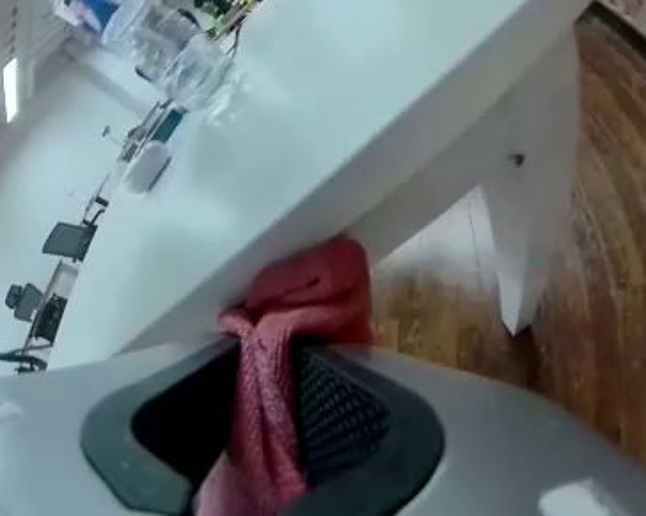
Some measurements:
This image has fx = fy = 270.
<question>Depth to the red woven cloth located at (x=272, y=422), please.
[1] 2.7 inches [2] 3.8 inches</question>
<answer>[2] 3.8 inches</answer>
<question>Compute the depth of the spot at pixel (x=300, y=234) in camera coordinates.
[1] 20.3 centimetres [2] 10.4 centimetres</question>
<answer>[2] 10.4 centimetres</answer>
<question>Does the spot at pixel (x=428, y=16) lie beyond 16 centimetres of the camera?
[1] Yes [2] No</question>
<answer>[2] No</answer>
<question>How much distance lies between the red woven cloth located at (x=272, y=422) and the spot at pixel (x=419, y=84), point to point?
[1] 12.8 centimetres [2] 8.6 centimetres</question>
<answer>[1] 12.8 centimetres</answer>
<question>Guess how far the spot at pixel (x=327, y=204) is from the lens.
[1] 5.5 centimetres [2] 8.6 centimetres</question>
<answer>[2] 8.6 centimetres</answer>
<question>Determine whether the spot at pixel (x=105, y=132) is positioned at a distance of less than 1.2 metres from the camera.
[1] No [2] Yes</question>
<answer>[1] No</answer>
